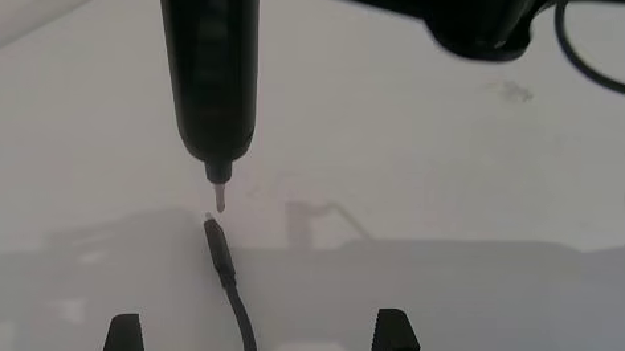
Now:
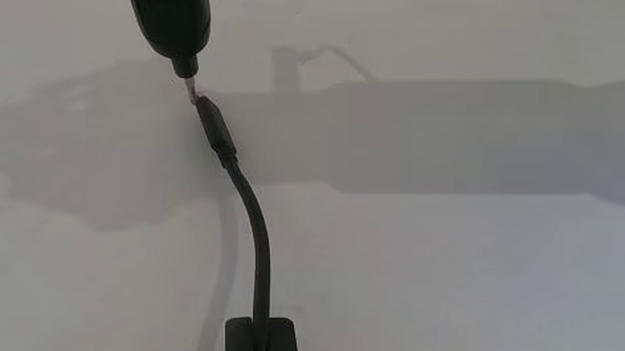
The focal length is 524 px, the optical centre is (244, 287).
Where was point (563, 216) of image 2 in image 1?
[505, 307]
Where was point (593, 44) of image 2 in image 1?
[523, 144]
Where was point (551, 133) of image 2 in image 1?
[490, 228]
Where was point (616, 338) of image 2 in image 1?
out of view
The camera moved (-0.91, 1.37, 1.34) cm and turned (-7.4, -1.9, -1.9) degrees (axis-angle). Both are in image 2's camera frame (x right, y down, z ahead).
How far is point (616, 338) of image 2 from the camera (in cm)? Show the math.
In image 1: out of view, so can't triangulate
Depth by eye ≈ 20.3 cm
